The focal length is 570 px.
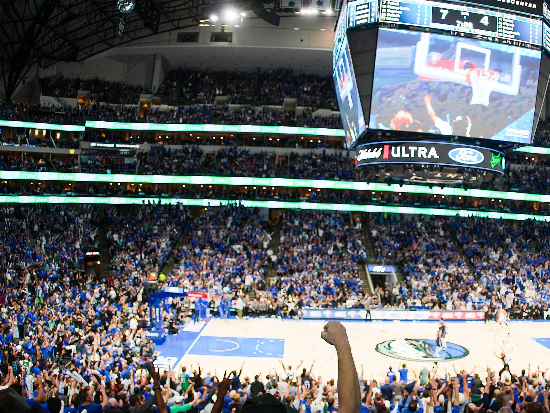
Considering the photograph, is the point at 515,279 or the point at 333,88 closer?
the point at 515,279

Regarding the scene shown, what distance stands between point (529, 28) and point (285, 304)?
18507 mm

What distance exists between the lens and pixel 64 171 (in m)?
42.4

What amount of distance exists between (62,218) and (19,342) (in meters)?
21.5

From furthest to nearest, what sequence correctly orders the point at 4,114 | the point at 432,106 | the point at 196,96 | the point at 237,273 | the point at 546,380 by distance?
the point at 196,96, the point at 4,114, the point at 237,273, the point at 432,106, the point at 546,380

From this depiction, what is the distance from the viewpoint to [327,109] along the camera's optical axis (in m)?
47.4

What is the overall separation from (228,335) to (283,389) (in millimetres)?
13496

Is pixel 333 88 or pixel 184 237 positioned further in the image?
pixel 333 88

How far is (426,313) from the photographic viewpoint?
1274 inches

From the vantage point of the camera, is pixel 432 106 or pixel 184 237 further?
pixel 184 237

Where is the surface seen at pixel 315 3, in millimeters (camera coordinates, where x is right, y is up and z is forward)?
(2797, 13807, 39904)

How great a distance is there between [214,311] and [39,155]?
22.6 meters

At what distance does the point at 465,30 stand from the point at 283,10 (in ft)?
83.0

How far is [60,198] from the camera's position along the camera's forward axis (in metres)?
41.1

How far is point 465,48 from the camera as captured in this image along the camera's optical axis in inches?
816

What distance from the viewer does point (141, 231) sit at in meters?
38.7

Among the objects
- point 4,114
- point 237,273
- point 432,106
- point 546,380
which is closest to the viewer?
point 546,380

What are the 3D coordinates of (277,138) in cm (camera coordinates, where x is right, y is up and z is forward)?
(27, 562, 4784)

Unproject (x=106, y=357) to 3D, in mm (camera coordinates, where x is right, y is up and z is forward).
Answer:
(-5671, -5115, 18890)

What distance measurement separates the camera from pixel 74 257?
33.5 m

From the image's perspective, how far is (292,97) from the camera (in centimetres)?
4908

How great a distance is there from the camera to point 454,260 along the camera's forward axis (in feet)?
127

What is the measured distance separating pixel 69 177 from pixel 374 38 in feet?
94.2
